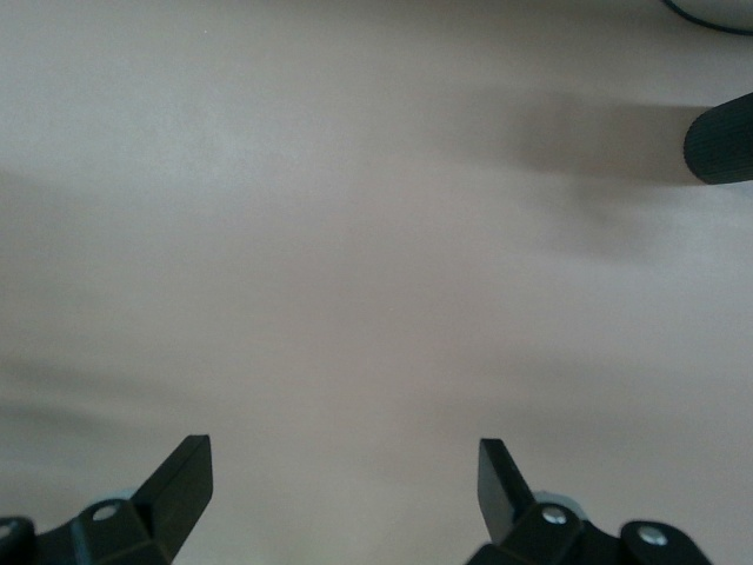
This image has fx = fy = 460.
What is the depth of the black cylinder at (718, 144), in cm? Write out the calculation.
Real size ≈ 8.6 cm
Opposite edges: (718, 106), (718, 183)
Apparent size = 183 − 106 = 77 px
Depth = focal length × real size ÷ apparent size = 460 × 8.6 ÷ 77 = 51.4 cm
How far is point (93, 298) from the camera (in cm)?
60.7
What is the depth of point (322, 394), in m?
0.616
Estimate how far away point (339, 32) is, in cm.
55.6
